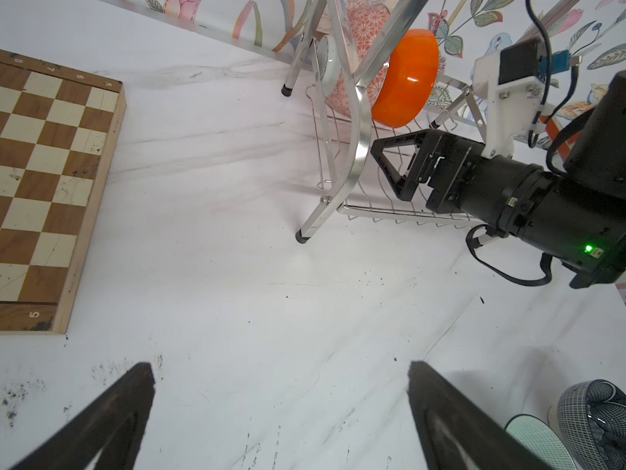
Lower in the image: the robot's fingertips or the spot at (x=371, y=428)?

In the image, the spot at (x=371, y=428) appears lower than the robot's fingertips.

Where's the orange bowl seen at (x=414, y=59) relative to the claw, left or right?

Horizontally, the orange bowl seen at (x=414, y=59) is offset from the gripper to the right.

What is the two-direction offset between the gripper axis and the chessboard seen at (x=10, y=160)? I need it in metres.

Aligning the claw with the chessboard seen at (x=10, y=160) in gripper coordinates takes 0.229 metres left and 0.036 metres up.

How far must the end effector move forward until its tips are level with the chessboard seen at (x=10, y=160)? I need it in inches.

Along where the gripper points, the separation between its tips and the chessboard seen at (x=10, y=160) is 6.3 inches.

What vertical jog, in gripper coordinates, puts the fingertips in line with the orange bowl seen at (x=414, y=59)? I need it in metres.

The TCP, moving up or down in the gripper's own frame to center on the orange bowl seen at (x=414, y=59), needs to go 0.114 metres up.

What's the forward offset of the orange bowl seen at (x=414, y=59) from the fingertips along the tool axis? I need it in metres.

In the gripper's forward direction, the gap from the tips to the orange bowl seen at (x=414, y=59) measures 0.288 metres.

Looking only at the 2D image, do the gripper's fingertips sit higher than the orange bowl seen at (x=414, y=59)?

No.

